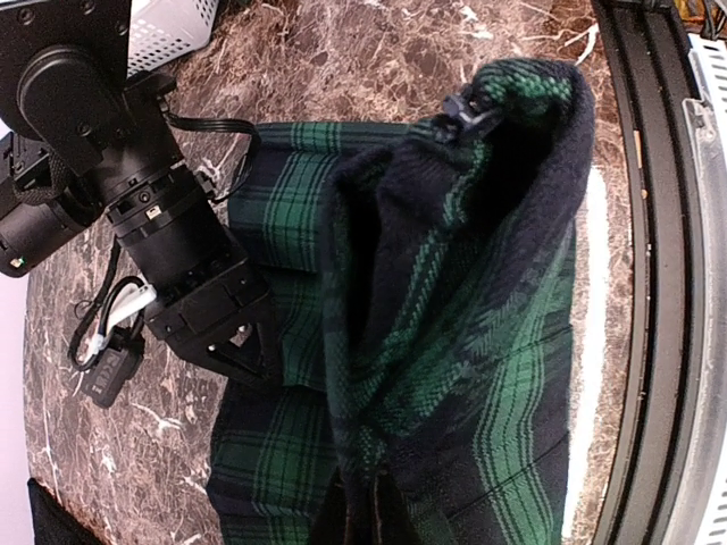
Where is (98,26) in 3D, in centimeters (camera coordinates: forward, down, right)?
(9.7, -8.7, -8.9)

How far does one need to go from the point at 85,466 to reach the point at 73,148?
421 mm

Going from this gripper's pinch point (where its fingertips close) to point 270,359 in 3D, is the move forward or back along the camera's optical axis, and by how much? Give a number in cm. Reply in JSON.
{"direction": "forward", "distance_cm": 12.6}

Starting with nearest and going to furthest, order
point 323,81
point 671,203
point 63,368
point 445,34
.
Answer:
point 671,203 → point 445,34 → point 323,81 → point 63,368

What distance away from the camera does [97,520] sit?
0.341 metres

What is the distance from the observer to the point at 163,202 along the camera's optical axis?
7.08 inches

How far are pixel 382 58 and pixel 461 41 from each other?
0.220ft

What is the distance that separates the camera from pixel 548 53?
24.1cm

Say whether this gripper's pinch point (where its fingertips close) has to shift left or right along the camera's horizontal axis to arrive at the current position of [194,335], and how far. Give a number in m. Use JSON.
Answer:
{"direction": "left", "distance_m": 0.084}

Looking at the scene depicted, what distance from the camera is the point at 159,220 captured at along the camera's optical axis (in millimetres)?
181

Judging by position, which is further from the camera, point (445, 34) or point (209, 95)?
point (209, 95)

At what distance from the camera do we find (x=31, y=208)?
15.1 cm

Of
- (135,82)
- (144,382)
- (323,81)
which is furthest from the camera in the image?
(144,382)

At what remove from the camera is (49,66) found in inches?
3.46

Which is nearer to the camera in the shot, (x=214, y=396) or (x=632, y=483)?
(x=632, y=483)

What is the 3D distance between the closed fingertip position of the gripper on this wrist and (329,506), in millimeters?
23

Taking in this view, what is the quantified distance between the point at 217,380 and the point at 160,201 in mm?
172

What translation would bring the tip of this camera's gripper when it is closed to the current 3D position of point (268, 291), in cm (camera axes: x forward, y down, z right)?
(10.7, -4.5, -4.7)

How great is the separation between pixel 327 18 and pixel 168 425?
405mm

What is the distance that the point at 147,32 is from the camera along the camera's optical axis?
300 mm

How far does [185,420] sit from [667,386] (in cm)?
37.5

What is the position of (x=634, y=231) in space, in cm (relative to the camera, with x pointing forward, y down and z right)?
(20.9, -2.8, 18.5)

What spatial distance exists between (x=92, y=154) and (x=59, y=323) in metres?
0.386

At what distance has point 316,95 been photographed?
0.992 feet

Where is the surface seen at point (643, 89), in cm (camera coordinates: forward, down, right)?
(21.3, -13.9, 21.7)

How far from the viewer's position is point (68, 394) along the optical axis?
37.3 centimetres

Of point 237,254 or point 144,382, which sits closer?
point 237,254
